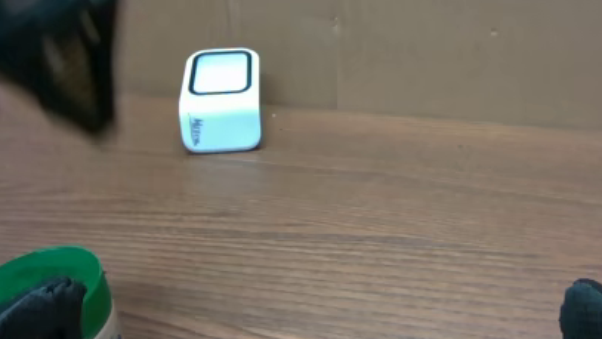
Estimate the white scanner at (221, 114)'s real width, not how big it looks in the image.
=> 8.8 centimetres, roughly.
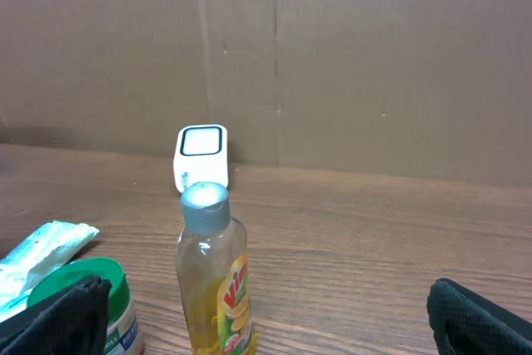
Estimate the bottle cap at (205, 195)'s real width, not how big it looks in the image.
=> 2.9 centimetres, roughly.
